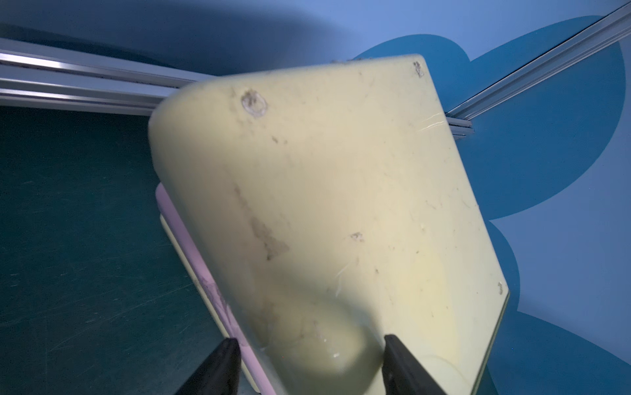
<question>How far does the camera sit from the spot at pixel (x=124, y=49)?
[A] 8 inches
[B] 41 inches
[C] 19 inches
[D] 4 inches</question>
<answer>A</answer>
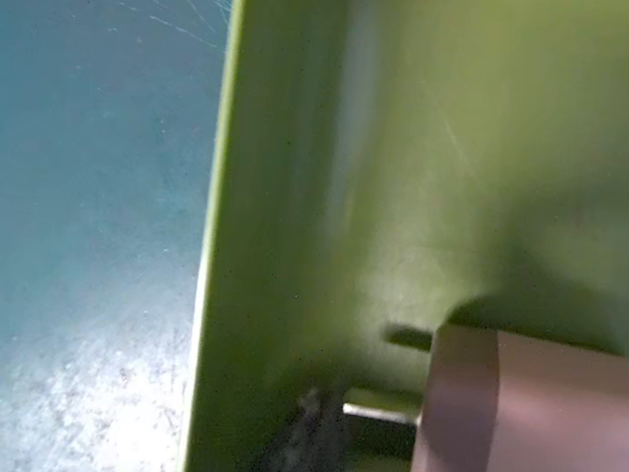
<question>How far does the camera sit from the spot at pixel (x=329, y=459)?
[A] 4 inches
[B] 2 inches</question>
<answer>A</answer>
